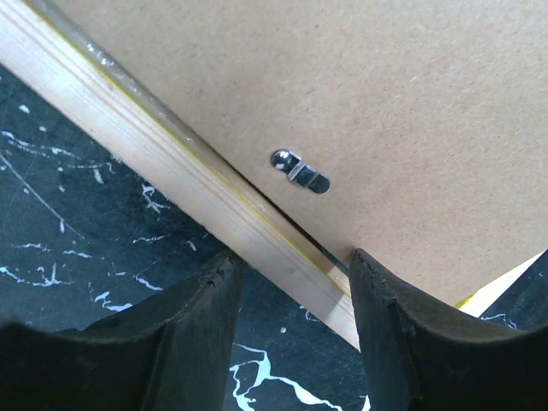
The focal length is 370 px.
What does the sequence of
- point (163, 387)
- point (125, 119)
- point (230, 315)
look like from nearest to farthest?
point (163, 387) → point (125, 119) → point (230, 315)

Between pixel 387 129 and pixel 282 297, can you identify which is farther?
pixel 282 297

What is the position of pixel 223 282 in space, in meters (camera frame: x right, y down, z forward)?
(-0.015, 0.023, 0.113)

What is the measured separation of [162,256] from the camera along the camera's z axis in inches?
5.64

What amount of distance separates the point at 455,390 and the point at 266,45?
0.324ft

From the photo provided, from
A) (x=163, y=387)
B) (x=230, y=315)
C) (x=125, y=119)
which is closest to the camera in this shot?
(x=163, y=387)

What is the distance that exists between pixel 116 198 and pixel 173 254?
29 mm

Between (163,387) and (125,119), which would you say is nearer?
(163,387)

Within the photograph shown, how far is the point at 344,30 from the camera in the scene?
11.0 centimetres

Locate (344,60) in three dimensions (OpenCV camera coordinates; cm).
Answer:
(2.2, -4.5, 11.3)

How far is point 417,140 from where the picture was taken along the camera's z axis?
0.128 metres

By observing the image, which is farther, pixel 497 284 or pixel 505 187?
pixel 497 284

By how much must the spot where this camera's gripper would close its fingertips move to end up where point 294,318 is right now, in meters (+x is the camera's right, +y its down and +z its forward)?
(0.002, 0.033, 0.022)

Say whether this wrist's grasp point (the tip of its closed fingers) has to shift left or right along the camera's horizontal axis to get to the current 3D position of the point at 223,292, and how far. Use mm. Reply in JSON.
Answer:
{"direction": "left", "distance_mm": 24}

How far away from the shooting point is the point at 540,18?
0.370 ft

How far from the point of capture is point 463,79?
0.391ft

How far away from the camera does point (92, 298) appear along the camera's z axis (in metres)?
0.142

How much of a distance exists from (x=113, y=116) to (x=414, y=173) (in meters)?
0.102

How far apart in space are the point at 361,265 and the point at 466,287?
82 millimetres

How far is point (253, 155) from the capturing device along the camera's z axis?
12.6cm

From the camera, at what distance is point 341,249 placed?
15.0 centimetres

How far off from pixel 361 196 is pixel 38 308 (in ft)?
0.408

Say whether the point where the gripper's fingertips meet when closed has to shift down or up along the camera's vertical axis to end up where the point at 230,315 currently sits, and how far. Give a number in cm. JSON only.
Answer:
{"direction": "down", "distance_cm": 1.8}

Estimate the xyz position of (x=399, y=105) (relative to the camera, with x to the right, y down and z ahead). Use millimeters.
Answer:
(42, -33, 122)

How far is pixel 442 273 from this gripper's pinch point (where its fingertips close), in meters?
0.070

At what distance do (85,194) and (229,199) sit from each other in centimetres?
5.0

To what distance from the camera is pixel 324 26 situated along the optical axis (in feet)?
0.358
